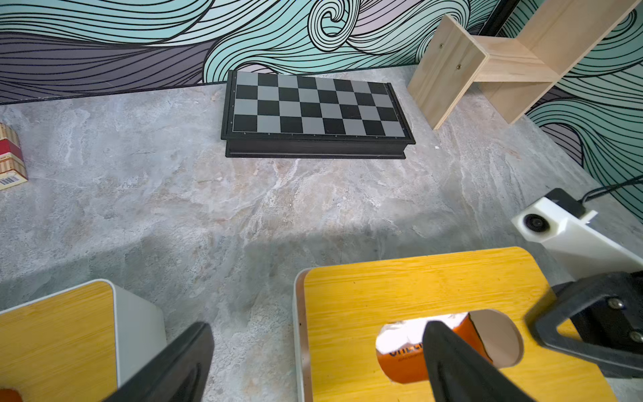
[request] Camera distance of the point at (370, 192) (cm)? Use a full sentence.
[reply] The point at (370, 192) lies at roughly 36.6 centimetres from the camera.
[request] Which one is more in the foreground, the point at (304, 200) or the point at (124, 351)? Use a full sentence.
[reply] Of the two, the point at (304, 200) and the point at (124, 351), the one nearest the camera is the point at (124, 351).
[request] Tell me how far into the scene the point at (126, 140) sits, measured from the camera. Measure in cm. Use a full sentence.
[reply] The camera is separated from the point at (126, 140) by 34.6 centimetres.
[request] Which is nearer to us in this shot, the point at (215, 383) or the point at (261, 217)? Use a full sentence.
[reply] Of the point at (261, 217) and the point at (215, 383), the one nearer the lens is the point at (215, 383).
[request] Work out how far the point at (262, 75) is from the camera's viewpoint. Measure in cm. Use a full sentence.
[reply] Measured from the camera, the point at (262, 75) is 40.7 centimetres away.
[request] Straight-line distance, the point at (261, 217) to the point at (215, 383) (cm)? Use a full sentence.
[reply] The vector from the point at (261, 217) to the point at (215, 383) has a length of 17.8 centimetres.
[request] Please compute the straight-line distance between the point at (262, 75) and the point at (126, 140). Measure in cm. Use a full sentence.
[reply] The direct distance between the point at (262, 75) and the point at (126, 140) works out to 24.0 centimetres.
